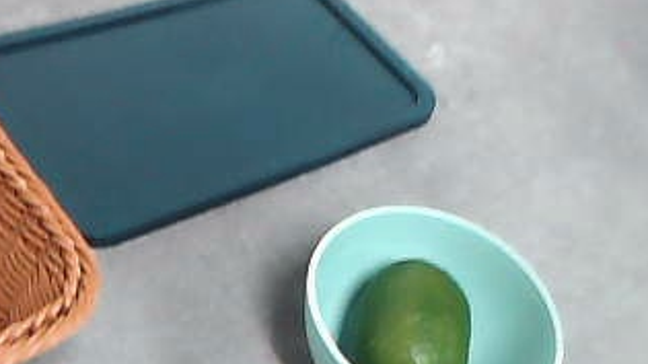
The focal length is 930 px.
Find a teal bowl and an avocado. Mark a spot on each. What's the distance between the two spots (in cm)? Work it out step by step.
Teal bowl: at (515, 358), depth ≈ 44.1 cm
Avocado: at (404, 338), depth ≈ 42.1 cm
Difference in the image plane ≈ 5.7 cm
Depth difference = 44.1 − 42.1 = 2.0 cm
Total distance = √(difference in the image plane² + depth difference²) = √(5.7² + 2.0²) = 6.0 cm
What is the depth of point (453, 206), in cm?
54.4
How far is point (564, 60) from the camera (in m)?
0.66
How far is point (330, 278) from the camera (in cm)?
45.4
